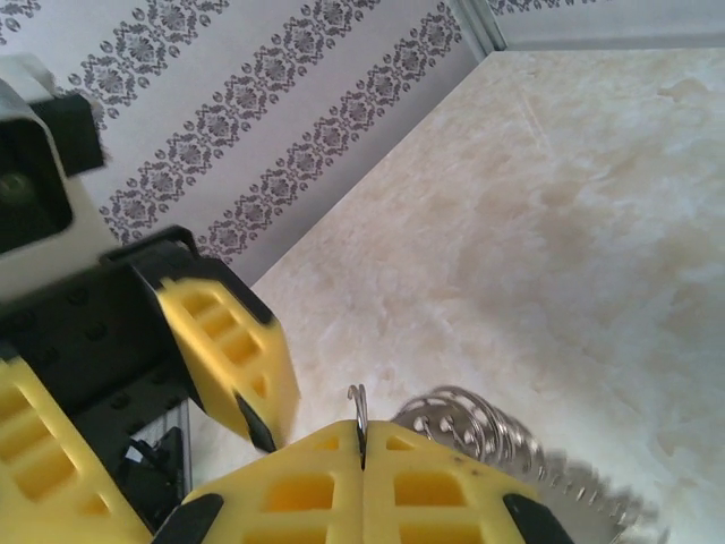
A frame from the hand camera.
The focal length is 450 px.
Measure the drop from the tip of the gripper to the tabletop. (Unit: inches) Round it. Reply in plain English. The tool tip's height over the tabletop is 9 inches.
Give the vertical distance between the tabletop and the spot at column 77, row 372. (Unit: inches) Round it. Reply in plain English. The spot at column 77, row 372 is 10 inches above the tabletop.
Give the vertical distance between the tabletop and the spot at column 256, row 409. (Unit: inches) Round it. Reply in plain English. Measured up from the tabletop, the spot at column 256, row 409 is at 9 inches.
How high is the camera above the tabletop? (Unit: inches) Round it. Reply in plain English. The camera is 12 inches above the tabletop.
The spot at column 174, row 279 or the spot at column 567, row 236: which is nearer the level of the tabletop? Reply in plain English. Of the spot at column 174, row 279 and the spot at column 567, row 236, the spot at column 567, row 236 is lower.
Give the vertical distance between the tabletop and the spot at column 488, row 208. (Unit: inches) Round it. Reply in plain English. Measured up from the tabletop, the spot at column 488, row 208 is at 0 inches.
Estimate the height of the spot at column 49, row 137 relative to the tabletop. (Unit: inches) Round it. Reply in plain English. Measured up from the tabletop, the spot at column 49, row 137 is at 12 inches.
